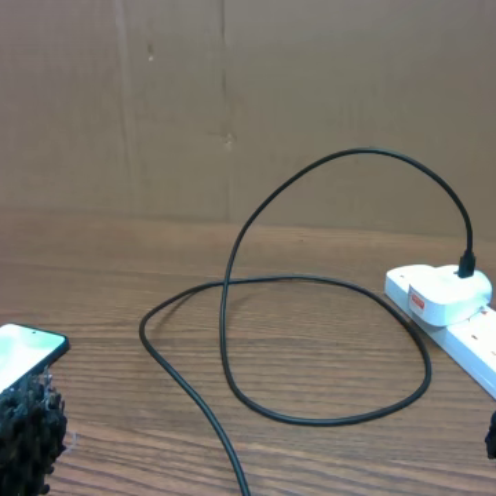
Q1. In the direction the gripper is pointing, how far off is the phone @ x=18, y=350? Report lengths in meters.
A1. 0.233 m

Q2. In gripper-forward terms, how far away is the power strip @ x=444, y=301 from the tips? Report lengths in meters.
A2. 0.252 m

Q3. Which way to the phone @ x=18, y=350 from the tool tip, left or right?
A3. left

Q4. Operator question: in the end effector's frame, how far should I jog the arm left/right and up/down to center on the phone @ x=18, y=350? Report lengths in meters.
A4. 0.231 m left, 0.166 m down

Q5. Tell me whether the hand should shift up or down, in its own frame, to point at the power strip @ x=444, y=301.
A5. down

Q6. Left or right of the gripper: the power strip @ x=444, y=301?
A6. right

